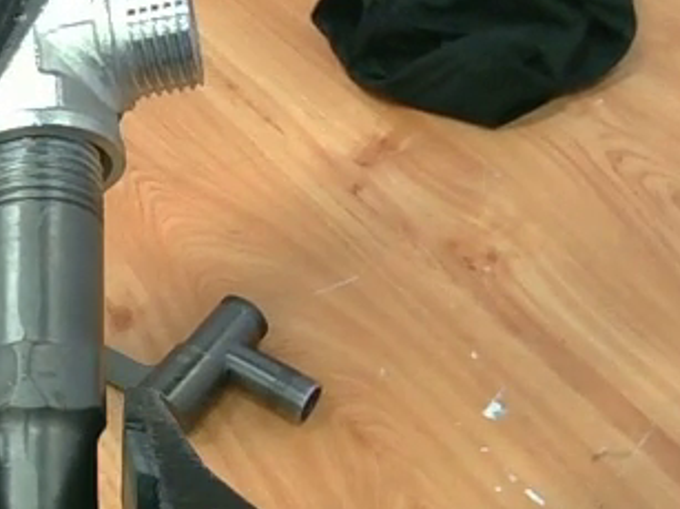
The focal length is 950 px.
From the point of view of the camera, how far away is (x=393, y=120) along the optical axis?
550 mm

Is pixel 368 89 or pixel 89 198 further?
pixel 368 89

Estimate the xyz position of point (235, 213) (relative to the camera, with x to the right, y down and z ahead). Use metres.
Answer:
(-0.055, -0.021, 0.503)

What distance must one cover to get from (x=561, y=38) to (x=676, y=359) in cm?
19.4

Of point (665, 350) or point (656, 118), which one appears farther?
point (656, 118)

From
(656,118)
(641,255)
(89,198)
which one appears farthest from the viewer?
(656,118)

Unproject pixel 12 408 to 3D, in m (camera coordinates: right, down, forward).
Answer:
(-0.042, 0.020, 0.116)

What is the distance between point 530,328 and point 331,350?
0.284 feet

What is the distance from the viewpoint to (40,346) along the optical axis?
0.395ft

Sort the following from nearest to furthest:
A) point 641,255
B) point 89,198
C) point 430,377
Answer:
point 89,198 → point 430,377 → point 641,255

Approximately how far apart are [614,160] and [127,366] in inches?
10.53

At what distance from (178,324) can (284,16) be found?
251mm

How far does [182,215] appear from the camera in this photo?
504mm

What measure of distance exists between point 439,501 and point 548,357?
0.086 metres

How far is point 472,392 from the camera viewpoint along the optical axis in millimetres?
430

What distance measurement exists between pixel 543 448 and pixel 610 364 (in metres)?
0.053

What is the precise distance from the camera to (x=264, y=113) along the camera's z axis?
21.89 inches

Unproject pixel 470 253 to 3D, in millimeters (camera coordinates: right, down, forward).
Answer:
(58, 0, 483)

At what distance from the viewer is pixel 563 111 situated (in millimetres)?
550

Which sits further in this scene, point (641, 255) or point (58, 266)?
point (641, 255)

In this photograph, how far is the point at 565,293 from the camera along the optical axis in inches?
18.37

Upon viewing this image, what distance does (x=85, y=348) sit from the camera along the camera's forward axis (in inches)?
4.95

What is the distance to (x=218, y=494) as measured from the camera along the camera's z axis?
100mm
